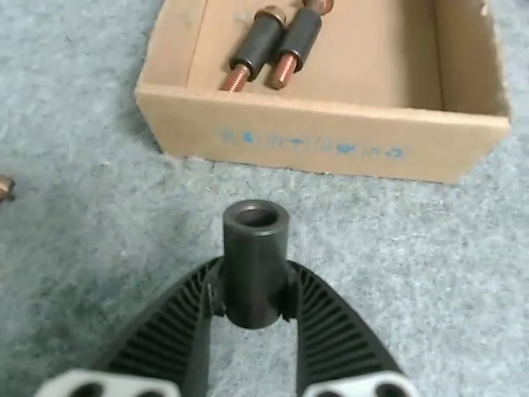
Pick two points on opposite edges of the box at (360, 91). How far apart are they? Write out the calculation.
True size ≈ 15.2 cm
Endpoints: (135, 91), (505, 91)
Size in pixels = 505 - 135 = 370 px
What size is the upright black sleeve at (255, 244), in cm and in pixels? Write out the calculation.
True size ≈ 4.1 cm
Endpoints: (253, 199), (260, 328)
Size in pixels = sqrt((260 - 253)^2 + (328 - 199)^2) = 129 px
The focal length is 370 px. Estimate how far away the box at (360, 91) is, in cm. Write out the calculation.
Distance from the camera = focal length * true size / size in pixels = 370 * 15.2 / 370 = 15.2 cm
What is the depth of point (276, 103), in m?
0.147
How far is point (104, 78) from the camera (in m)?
0.218
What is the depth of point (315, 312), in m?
0.099
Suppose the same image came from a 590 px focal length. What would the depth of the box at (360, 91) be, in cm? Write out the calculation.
Distance from the camera = focal length * true size / size in pixels = 590 * 15.2 / 370 = 24.2 cm
